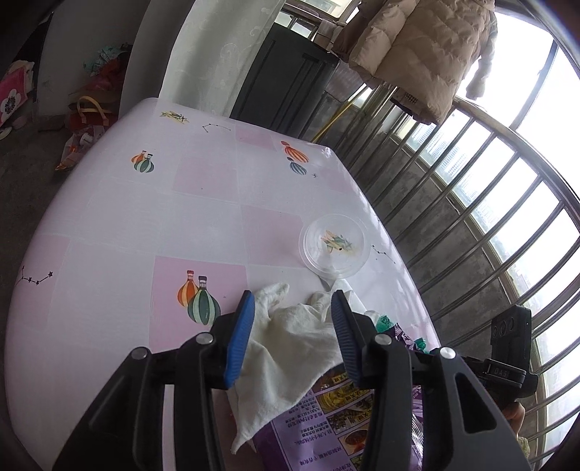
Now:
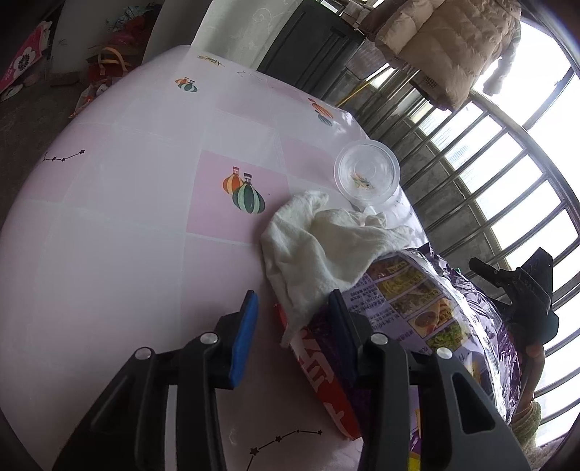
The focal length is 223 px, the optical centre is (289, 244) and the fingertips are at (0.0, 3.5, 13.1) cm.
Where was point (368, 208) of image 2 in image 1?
[338, 282]
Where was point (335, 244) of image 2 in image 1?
[288, 352]
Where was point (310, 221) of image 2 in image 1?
[265, 324]
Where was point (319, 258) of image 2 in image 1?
[265, 377]
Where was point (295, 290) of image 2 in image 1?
[242, 408]
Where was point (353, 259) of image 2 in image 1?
[302, 372]
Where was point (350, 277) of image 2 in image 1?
[293, 396]
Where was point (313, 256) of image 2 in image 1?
[259, 374]
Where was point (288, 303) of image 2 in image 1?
[237, 417]
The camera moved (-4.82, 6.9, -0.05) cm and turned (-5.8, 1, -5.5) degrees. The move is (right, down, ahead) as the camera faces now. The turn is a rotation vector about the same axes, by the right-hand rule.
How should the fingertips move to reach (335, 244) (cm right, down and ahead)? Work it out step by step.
Match in image 1: (288, 352)
Lens distortion: too large to triangulate
Depth by eye: about 16.6 cm
Right of the camera = (x - centre x) * depth / focal length = (335 - 289) * 16.6 / 223 = 3.4 cm
Down from the camera = (y - centre y) * depth / focal length = (244 - 244) * 16.6 / 223 = 0.0 cm
Offset = (right, down, depth) - fingertips = (3.4, 0.0, 16.6) - (0.0, 3.5, 13.1) = (3.4, -3.5, 3.5) cm
Would closing now pinch that exact spot? no
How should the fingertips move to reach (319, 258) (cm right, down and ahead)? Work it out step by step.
Match in image 1: (265, 377)
Lens distortion: too large to triangulate
Depth by eye: about 14.7 cm
Right of the camera = (x - centre x) * depth / focal length = (319 - 289) * 14.7 / 223 = 2.0 cm
Down from the camera = (y - centre y) * depth / focal length = (258 - 244) * 14.7 / 223 = 0.9 cm
Offset = (right, down, depth) - fingertips = (2.0, 0.9, 14.7) - (0.0, 3.5, 13.1) = (2.0, -2.6, 1.6) cm
Would closing now pinch that exact spot? no
